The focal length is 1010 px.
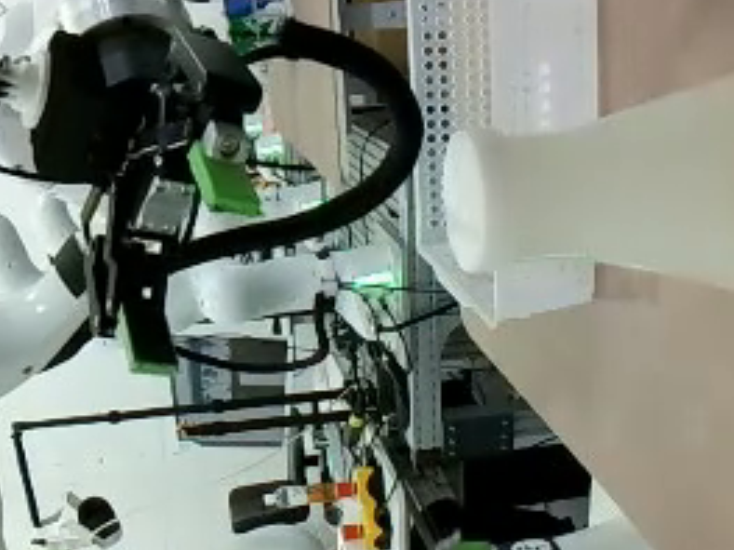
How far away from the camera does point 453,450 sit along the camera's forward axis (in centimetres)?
204.4

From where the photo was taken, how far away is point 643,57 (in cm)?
56.8

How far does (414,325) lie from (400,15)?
57.2 cm

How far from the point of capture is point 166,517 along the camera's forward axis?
4279 millimetres

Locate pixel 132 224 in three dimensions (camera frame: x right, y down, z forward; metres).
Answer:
(-0.113, -0.025, 0.480)

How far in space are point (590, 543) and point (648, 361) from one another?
33.9 cm

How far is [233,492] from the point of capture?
13.867ft

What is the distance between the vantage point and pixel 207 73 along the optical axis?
41.7 cm

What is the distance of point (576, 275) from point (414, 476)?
1.44 m

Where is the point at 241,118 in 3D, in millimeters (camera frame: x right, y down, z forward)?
(-51, -65, 414)

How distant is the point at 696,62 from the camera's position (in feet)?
1.67

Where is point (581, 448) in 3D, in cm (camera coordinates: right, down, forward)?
(15.8, 12.3, 71.5)

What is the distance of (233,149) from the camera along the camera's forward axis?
0.41 meters

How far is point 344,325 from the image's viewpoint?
2.04 metres

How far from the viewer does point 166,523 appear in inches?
168.60
